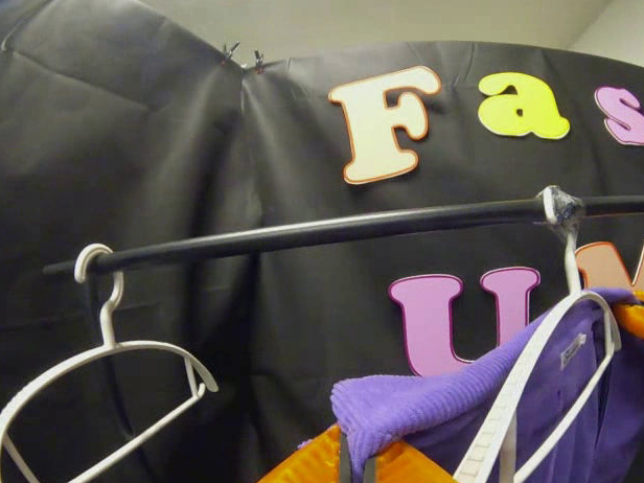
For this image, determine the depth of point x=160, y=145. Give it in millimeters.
519 mm
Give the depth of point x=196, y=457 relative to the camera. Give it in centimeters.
42.1 cm
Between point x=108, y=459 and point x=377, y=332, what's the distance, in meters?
0.555 m
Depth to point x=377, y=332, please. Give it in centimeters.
63.8 cm
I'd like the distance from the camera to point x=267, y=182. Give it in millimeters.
760 mm
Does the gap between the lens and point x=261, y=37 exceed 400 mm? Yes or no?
yes
